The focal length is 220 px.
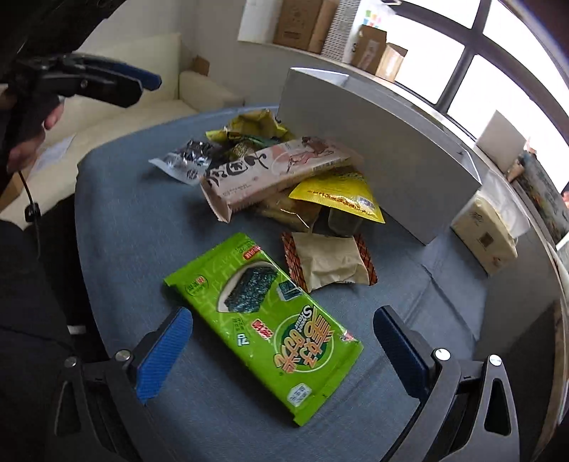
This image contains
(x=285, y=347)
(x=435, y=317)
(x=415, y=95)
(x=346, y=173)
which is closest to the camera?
(x=285, y=347)

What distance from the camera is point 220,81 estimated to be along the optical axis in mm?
811

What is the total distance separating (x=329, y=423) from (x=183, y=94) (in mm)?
1418

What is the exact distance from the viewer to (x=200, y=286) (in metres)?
0.148

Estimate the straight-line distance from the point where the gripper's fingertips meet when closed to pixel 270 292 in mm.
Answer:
29

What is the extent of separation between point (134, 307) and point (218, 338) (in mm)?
71

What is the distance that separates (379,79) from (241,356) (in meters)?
0.888

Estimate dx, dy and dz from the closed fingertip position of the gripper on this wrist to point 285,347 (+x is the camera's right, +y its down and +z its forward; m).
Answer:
(0.002, 0.032, 0.007)

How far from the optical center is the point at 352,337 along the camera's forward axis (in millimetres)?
150

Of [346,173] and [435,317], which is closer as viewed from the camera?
[435,317]

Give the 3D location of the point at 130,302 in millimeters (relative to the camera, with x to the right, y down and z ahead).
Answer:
(-118, 45, 139)

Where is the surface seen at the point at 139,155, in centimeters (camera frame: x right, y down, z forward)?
(-19.4, -12.4, 23.7)

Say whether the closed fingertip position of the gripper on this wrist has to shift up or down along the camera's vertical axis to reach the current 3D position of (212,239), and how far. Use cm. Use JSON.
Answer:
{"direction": "up", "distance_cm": 4.2}

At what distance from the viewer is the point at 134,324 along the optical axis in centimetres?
13.1

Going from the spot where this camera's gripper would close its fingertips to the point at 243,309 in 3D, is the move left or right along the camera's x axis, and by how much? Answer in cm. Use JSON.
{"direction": "left", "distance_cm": 2.7}

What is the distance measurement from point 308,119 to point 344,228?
166mm

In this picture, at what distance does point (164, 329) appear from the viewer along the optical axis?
8.0 centimetres

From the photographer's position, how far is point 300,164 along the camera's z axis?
0.212m

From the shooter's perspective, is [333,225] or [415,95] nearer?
[333,225]

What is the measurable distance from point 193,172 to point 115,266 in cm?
13.4

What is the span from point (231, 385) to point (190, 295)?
0.229 ft

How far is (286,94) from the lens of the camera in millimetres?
257

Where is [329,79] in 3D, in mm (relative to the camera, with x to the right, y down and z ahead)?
(90, -306, 309)

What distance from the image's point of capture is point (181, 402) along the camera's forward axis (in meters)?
0.109

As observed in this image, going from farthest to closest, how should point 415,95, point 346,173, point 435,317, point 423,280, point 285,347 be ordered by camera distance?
1. point 415,95
2. point 346,173
3. point 423,280
4. point 435,317
5. point 285,347

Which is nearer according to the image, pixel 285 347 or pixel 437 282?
pixel 285 347

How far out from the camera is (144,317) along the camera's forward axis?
0.448ft
